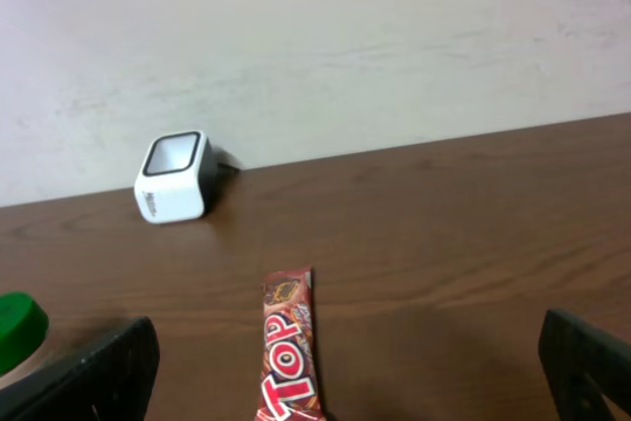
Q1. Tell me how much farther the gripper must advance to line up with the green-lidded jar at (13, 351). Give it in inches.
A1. 4.3 inches more.

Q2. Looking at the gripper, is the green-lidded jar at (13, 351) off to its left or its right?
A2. Left.

